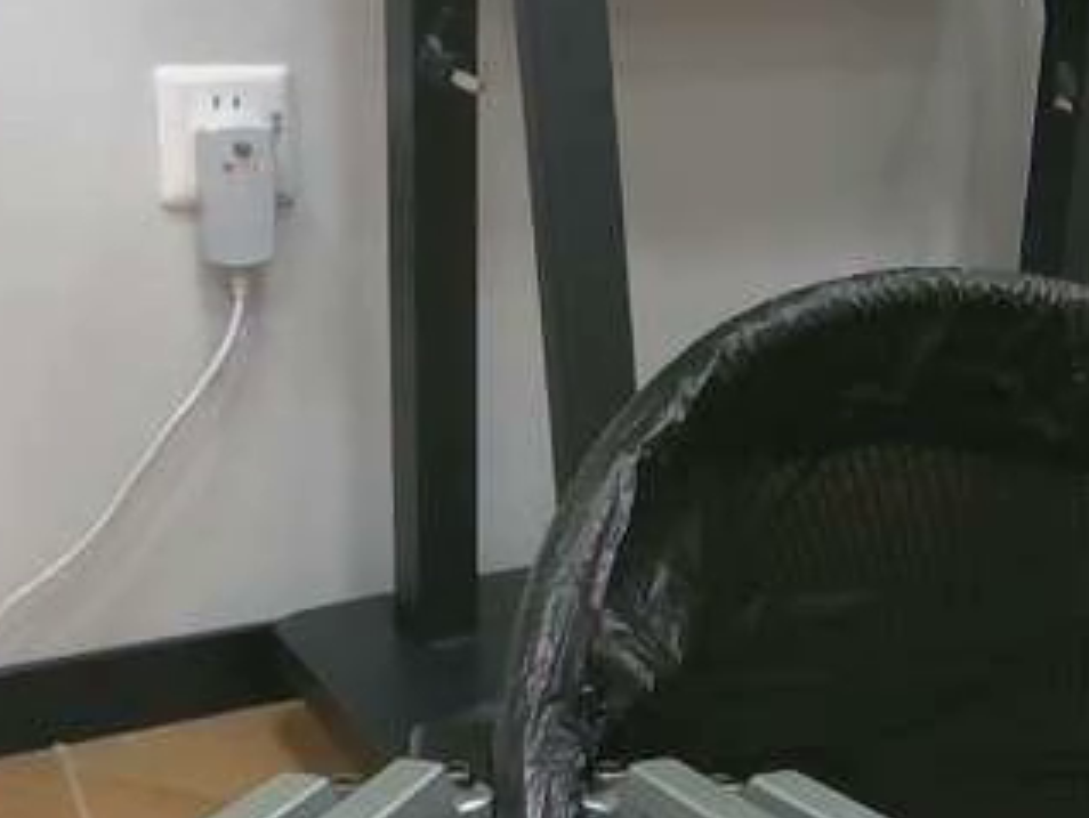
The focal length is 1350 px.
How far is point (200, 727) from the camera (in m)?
0.90
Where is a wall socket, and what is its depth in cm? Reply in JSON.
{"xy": [193, 94], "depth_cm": 81.1}
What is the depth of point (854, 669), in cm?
26.7
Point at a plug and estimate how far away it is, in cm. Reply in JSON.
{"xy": [231, 152], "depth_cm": 80.4}
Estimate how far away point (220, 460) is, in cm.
88.5
